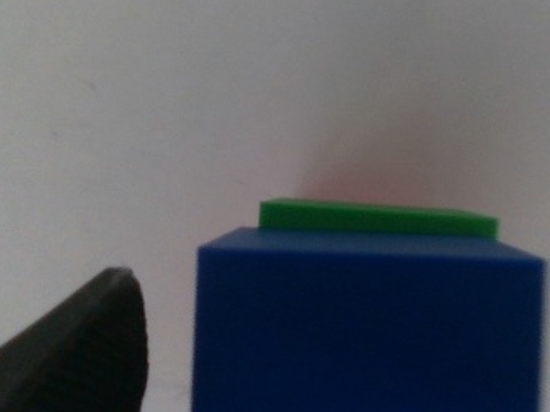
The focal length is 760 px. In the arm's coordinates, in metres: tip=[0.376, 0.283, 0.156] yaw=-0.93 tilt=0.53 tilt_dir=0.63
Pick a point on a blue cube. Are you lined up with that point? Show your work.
Blue cube: at (368, 333)
Spot straight below the gripper: (367, 329)
Error right in the picture ≈ 0.000 m
Error up in the picture ≈ -0.001 m
Picture right, in the arm's axes = (cos(yaw), sin(yaw)) = (cos(-0.93), sin(-0.93)) = (0.598, -0.802)
Picture up, in the arm's axes = (-sin(yaw), cos(yaw)) = (0.802, 0.598)
Move = error right × picture right + error up × picture up = 0.000 × (0.598, -0.802) + (-0.001) × (0.802, 0.598) = (-0.001, -0.001) m
New position = tip + move = (0.376, 0.283) + (-0.001, -0.001) = (0.375, 0.282) m
Length of the move = √((-0.001)² + (-0.001)²) = 0.001 m
Lined up (within 0.02 m)? 0.001 < 0.02, so yes
